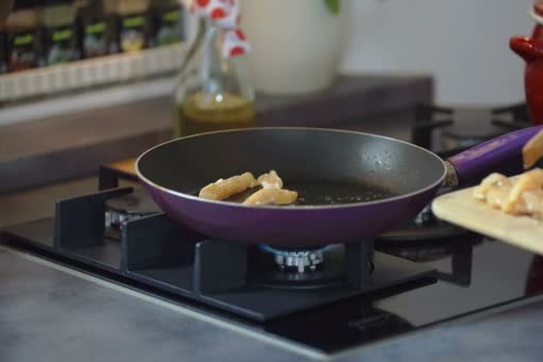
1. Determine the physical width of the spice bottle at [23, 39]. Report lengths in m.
0.04 metres
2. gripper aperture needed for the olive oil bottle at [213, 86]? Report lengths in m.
0.09 metres
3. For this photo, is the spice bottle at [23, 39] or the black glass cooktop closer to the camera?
the black glass cooktop
